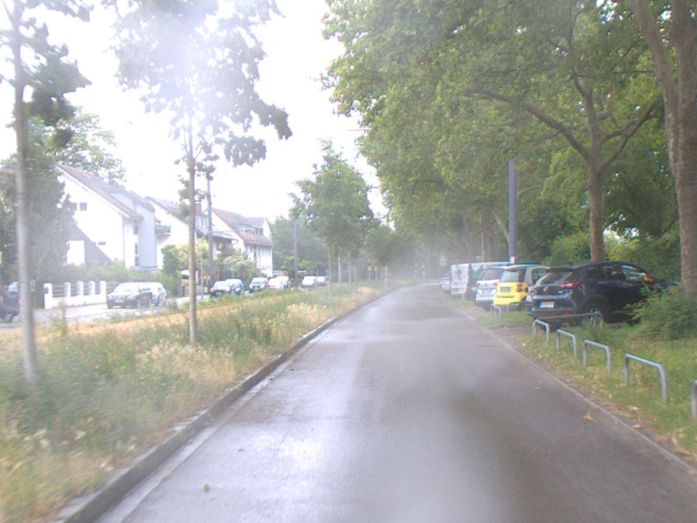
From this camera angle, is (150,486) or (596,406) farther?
(596,406)

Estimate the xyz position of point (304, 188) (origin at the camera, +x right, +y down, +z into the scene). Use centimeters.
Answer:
(-184, -292, 5094)

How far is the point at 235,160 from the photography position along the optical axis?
18.6m

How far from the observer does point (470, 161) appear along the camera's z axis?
39696mm

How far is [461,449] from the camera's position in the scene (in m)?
9.99

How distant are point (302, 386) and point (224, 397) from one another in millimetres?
2082

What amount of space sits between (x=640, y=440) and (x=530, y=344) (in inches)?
466

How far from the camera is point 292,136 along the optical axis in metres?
18.7

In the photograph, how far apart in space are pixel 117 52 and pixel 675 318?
11659 mm

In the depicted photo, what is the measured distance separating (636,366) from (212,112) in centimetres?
716

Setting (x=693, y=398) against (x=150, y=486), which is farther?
(x=693, y=398)

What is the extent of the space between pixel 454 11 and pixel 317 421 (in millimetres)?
12534

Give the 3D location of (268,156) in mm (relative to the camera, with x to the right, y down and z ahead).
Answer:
(-1215, -1535, 18554)

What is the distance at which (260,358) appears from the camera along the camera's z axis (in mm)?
18130

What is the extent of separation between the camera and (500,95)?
115 feet

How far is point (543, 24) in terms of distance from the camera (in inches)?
1061

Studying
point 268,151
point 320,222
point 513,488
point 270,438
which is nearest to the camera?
point 513,488

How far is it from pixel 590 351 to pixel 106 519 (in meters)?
11.7

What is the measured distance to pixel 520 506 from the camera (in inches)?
297

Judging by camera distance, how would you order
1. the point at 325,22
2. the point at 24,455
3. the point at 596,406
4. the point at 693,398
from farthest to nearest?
the point at 325,22 → the point at 596,406 → the point at 693,398 → the point at 24,455

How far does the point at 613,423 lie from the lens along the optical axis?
1158 cm

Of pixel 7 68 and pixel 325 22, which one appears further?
pixel 325 22

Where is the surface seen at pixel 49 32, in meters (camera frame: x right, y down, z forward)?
(-2.45, -1.79, 10.09)
